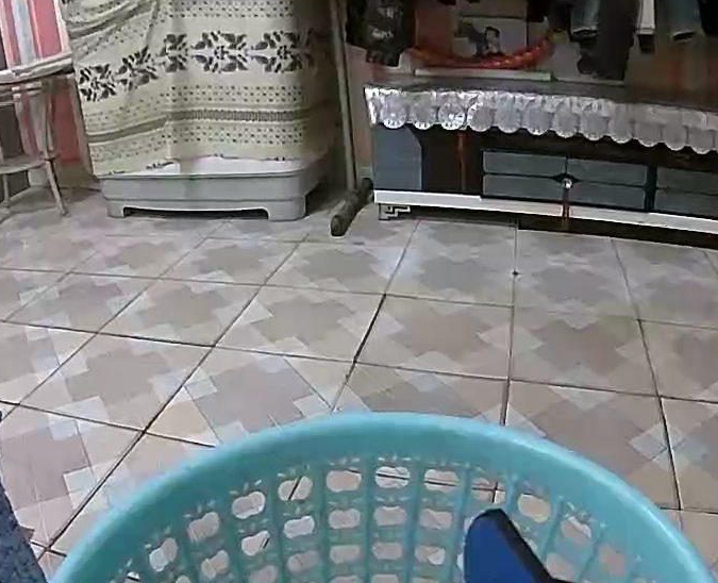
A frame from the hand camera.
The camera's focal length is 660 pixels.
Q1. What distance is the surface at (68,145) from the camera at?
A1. approx. 240 cm

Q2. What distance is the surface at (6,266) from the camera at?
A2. approx. 184 cm

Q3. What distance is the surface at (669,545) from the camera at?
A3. approx. 23 cm

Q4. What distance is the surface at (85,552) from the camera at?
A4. approx. 22 cm

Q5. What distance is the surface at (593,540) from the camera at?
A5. approx. 26 cm

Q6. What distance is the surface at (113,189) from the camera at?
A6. approx. 212 cm

